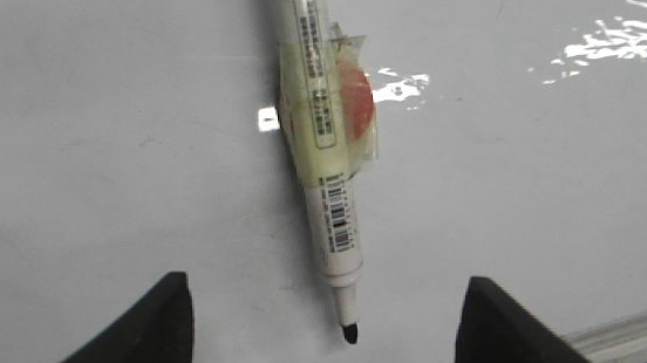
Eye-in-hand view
- How far apart sideways are the gripper tips and the marker at <311, 109>, and in what direction? Measure in m.
- 0.003 metres to the left
- what's the forward distance to the marker at <311, 109> from the fingertips along the gripper's pointing direction
(A) 0.019 metres (B) 0.061 metres (C) 0.028 metres (D) 0.041 metres
- B
- For the tool to point directly at the marker at <311, 109>, does it move up or down in the camera picture?
(A) up (B) down
- A
